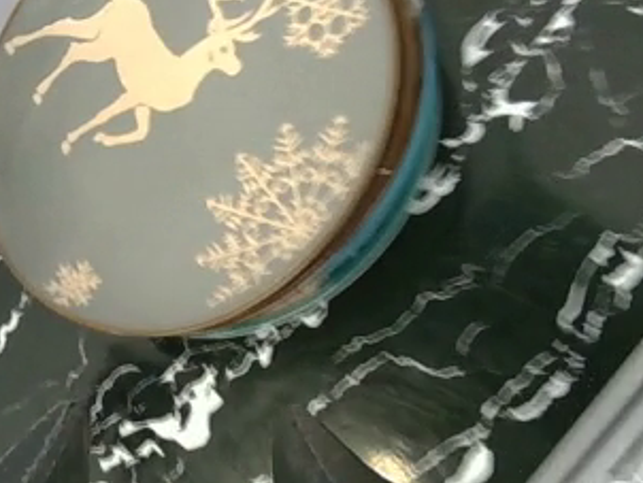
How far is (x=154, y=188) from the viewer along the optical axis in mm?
386

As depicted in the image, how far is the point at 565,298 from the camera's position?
13.98 inches

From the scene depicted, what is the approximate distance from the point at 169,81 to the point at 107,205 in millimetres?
65

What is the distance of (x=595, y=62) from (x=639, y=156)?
0.048 m

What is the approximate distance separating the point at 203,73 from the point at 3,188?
4.49 inches

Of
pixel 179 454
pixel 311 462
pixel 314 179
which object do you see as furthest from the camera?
pixel 179 454

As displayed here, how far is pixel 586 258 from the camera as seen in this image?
358mm

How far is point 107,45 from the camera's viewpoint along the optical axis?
40.5cm

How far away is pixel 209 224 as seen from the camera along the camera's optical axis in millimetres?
367

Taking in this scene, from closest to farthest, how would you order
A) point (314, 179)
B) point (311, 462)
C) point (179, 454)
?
point (311, 462)
point (314, 179)
point (179, 454)

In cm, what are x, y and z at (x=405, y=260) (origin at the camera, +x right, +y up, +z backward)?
(3.6, -0.9, -38.3)

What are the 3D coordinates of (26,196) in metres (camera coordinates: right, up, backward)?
(-0.145, 0.022, -0.397)

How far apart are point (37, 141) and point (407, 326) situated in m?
0.202

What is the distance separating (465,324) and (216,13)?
17.9cm

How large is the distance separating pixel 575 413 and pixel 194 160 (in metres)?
0.192

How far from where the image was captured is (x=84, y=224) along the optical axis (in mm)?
389

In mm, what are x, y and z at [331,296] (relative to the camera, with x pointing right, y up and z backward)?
(3, -25, -380)

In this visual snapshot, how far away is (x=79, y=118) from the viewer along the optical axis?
404 millimetres

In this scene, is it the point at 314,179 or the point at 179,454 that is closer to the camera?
the point at 314,179

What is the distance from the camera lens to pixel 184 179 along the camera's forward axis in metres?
0.381

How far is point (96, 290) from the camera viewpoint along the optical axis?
371 mm

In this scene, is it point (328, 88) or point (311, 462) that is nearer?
point (311, 462)
